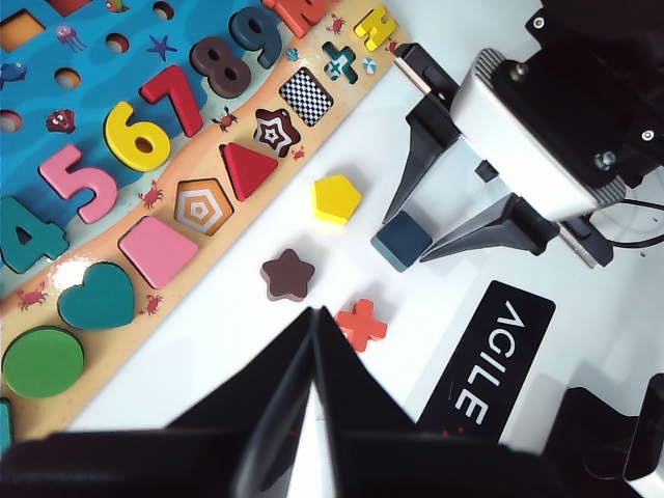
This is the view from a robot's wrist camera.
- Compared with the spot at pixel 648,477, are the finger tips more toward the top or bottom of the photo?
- top
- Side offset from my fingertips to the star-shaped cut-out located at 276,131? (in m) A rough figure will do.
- left by 0.05m
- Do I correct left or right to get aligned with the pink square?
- left
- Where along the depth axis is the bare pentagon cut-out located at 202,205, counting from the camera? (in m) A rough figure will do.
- ~0.29m
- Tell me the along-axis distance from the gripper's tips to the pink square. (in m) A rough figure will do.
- ~0.12m
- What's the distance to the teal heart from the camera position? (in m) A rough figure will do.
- ~0.25m
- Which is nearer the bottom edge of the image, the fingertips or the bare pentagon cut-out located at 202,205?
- the fingertips
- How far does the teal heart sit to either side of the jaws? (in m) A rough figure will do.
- left by 0.13m
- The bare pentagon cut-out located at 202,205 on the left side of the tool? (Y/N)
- Y
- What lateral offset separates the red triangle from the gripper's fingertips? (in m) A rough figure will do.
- left by 0.06m
